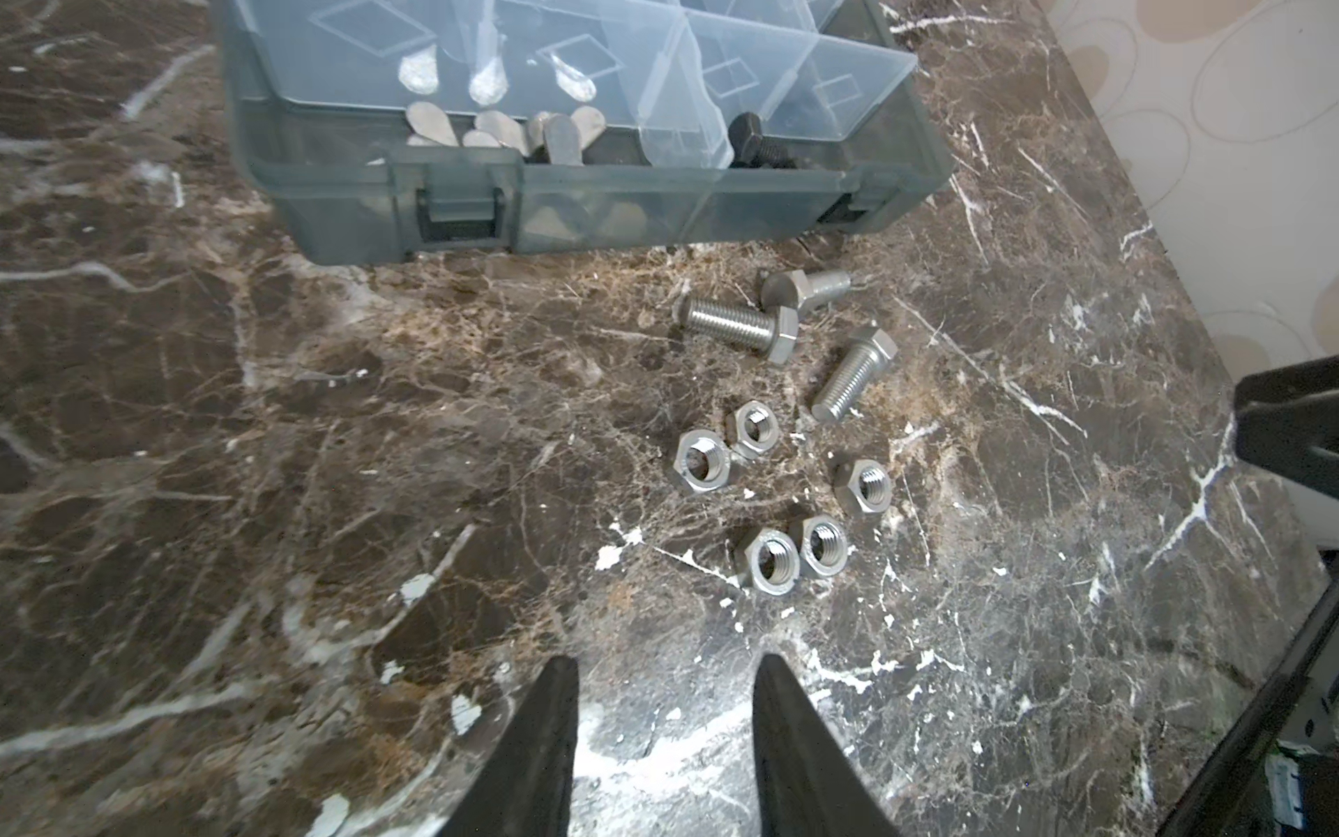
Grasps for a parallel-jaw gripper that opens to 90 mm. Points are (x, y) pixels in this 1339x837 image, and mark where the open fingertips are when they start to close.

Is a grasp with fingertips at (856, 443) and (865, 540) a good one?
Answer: Yes

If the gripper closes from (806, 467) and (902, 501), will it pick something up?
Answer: Yes

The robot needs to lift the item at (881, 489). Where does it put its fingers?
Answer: [[842, 439], [869, 540]]

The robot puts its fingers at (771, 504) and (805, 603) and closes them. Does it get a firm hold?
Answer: Yes

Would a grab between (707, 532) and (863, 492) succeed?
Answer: No

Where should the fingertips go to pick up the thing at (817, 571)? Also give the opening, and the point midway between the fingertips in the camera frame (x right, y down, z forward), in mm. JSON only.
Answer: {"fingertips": [[772, 495], [801, 613]], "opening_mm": 47, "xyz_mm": [53, 55, 202]}

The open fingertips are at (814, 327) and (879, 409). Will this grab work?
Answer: Yes

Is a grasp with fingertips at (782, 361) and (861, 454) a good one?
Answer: No

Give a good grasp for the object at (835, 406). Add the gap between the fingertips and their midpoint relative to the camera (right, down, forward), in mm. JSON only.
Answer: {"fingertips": [[817, 350], [866, 412]], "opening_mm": 39, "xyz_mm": [90, -16, 237]}

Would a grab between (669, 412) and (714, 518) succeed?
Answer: Yes

